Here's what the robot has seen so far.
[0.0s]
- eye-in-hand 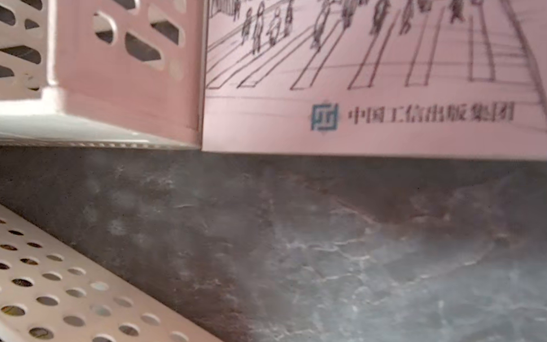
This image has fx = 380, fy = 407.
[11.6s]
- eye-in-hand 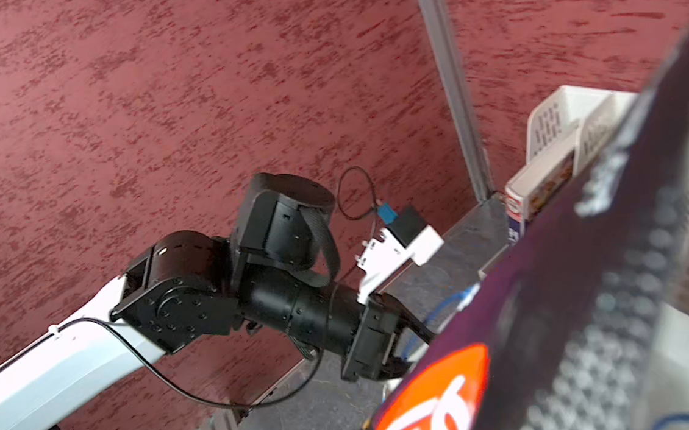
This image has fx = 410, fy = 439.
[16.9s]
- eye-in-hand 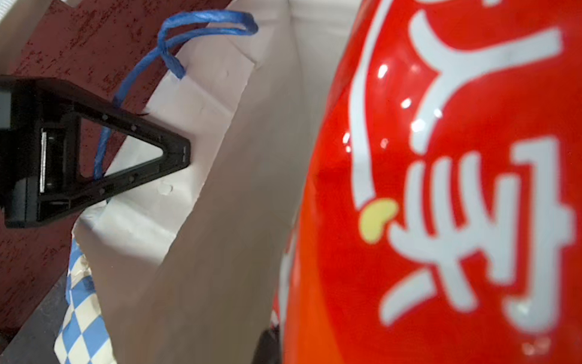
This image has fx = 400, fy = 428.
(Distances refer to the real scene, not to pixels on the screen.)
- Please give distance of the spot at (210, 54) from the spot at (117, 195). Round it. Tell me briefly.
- It comes to 3 inches.
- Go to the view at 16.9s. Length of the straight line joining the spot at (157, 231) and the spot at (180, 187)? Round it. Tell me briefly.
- The distance is about 1 inch.
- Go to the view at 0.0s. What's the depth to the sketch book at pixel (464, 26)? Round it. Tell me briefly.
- I'd estimate 5 inches.
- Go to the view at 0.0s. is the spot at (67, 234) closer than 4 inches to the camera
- No.
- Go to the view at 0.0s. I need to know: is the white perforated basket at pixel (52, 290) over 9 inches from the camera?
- No.
